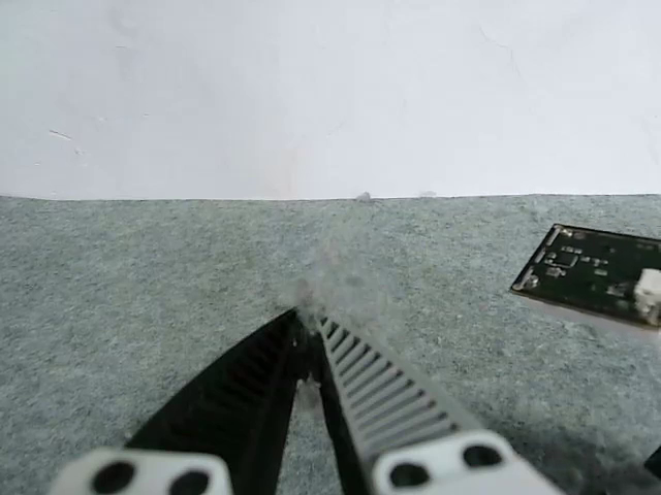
the white wall @ 332,93 camera distance - 40.8 cm.
point 382,253 distance to camera - 37.5 cm.
depth of point 278,99 - 41.5 cm.
point 610,124 depth (from camera) - 40.5 cm.
measured depth of point 202,96 - 41.9 cm.
closest to lens, point 435,101 or point 217,450 - Point 217,450.
point-to-point distance the white wall @ 332,93–point 202,96 - 11.6 cm.
camera range to point 165,26 - 38.8 cm.
